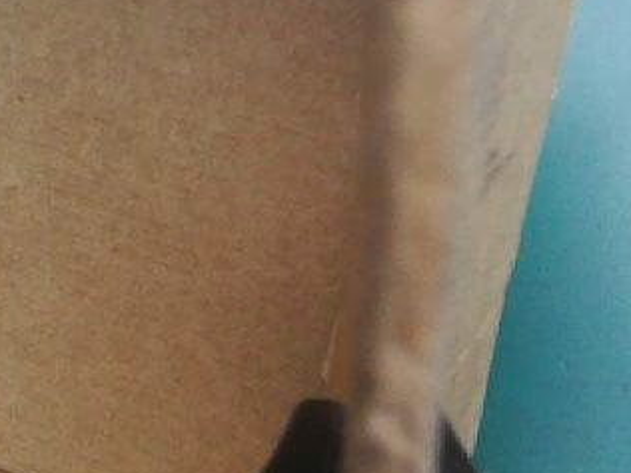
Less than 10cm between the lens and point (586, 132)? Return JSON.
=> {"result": false}
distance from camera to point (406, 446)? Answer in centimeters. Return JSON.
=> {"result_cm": 10.5}
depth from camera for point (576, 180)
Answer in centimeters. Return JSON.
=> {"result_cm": 31.6}
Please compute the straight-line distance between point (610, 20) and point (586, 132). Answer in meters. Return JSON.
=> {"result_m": 0.037}
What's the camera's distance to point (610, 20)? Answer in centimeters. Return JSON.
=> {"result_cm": 31.7}
